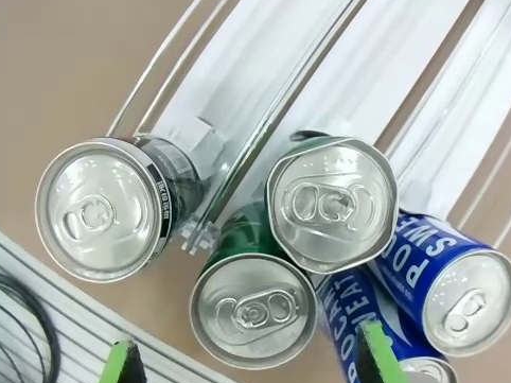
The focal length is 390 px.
- Would the green can at (253, 301) go between two walls 3 inches apart? Write 1 for yes and 0 for no.
- 1
- Say which is more distant from the camera: the can rack at (240, 157) or the blue can at (459, 288).
- The can rack.
- What is the distance between the camera and the green can at (253, 301)? Measure in inches.
- ~5.8 inches.
